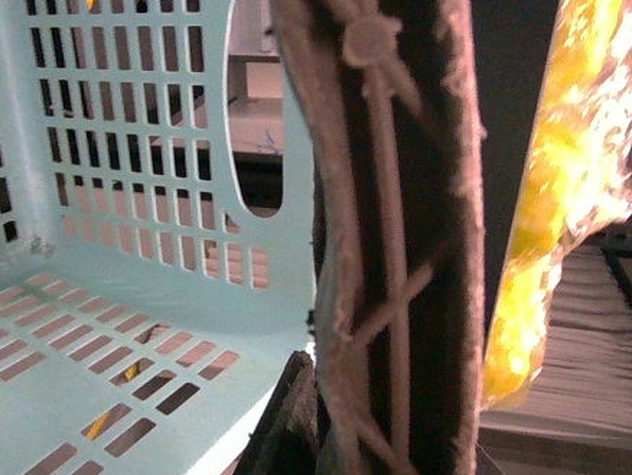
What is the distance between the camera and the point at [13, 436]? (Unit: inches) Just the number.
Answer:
9.4
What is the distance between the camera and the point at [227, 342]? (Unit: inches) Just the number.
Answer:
11.8
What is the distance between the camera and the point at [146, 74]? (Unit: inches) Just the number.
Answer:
11.5
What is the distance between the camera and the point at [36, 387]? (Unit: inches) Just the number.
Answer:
10.5
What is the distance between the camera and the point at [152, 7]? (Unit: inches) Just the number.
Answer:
11.0
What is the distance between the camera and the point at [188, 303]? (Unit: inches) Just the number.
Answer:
12.8
